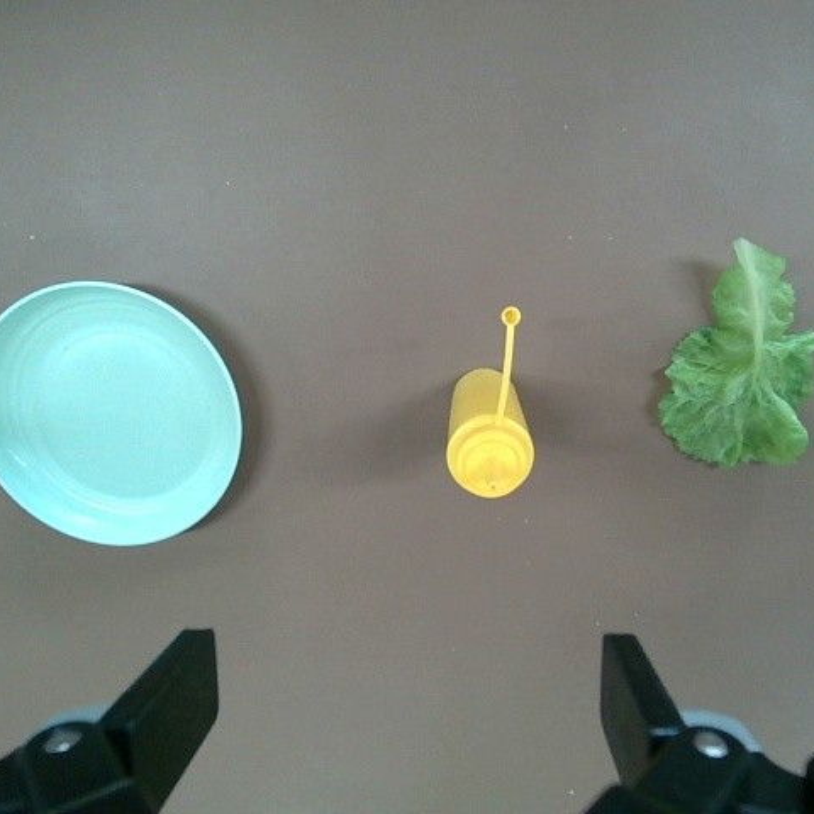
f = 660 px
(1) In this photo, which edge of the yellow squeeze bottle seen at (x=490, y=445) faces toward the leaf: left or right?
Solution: right
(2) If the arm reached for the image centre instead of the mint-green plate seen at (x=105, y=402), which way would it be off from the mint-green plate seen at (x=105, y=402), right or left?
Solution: right
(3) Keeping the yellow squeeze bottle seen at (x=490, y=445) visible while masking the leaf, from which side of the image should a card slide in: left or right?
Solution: right
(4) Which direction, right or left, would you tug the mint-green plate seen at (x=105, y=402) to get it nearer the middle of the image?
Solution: right
